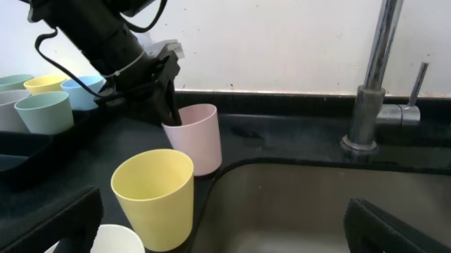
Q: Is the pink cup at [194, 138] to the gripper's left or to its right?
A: left
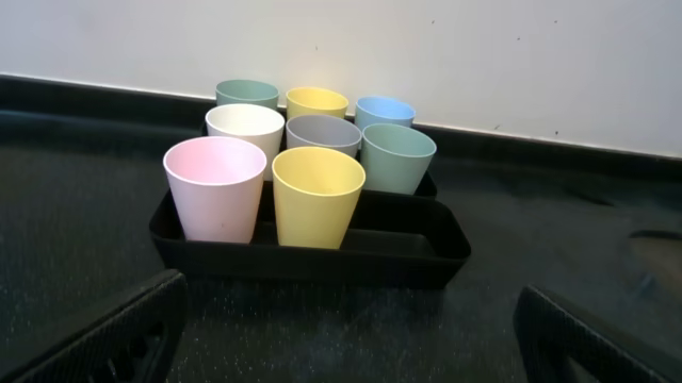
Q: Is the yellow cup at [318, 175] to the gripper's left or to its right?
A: left
